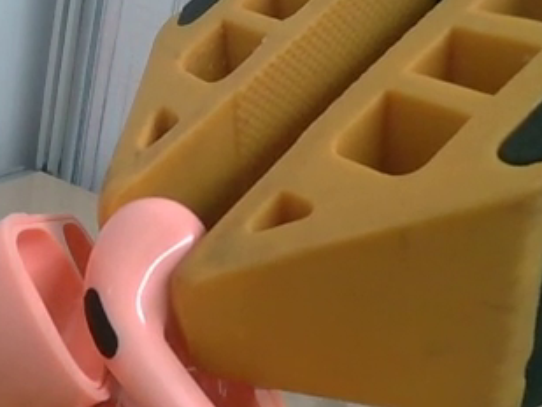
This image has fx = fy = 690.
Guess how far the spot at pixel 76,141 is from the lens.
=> It's about 90.9 cm away.
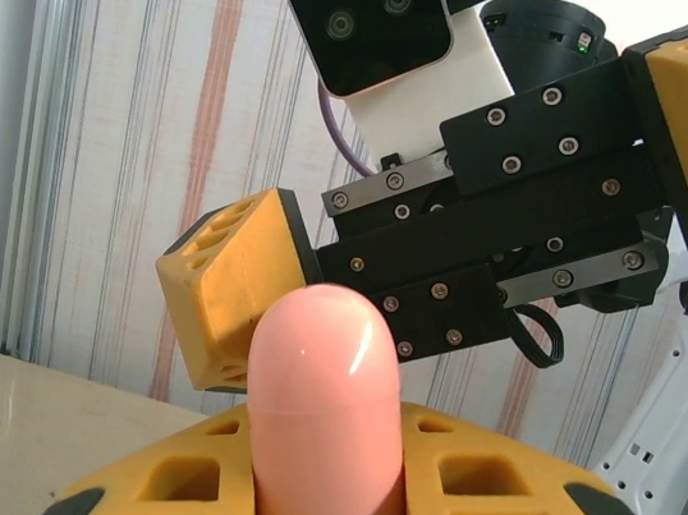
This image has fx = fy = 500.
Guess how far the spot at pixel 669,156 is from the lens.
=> It's about 12.6 cm away.
